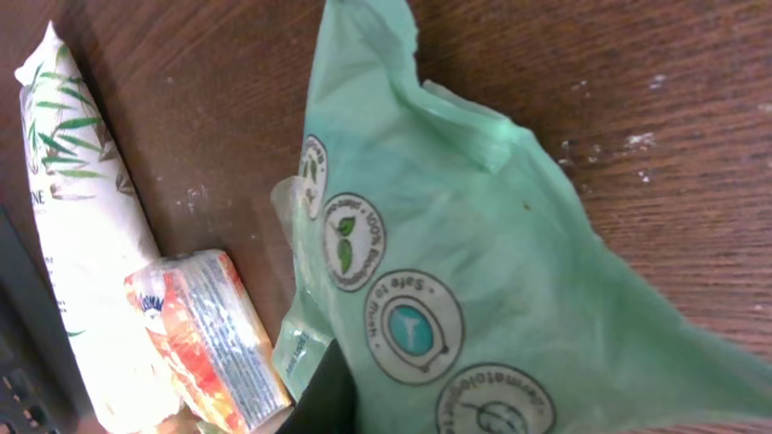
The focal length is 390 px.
Q1. Which half of the frame is the better place to drop a tool that must not touch the white Pantene tube, right or left?
A1. right

Q2. After a quarter turn counterclockwise, is the white Pantene tube below or above the green-white packet at <508, 335>?
A2. below

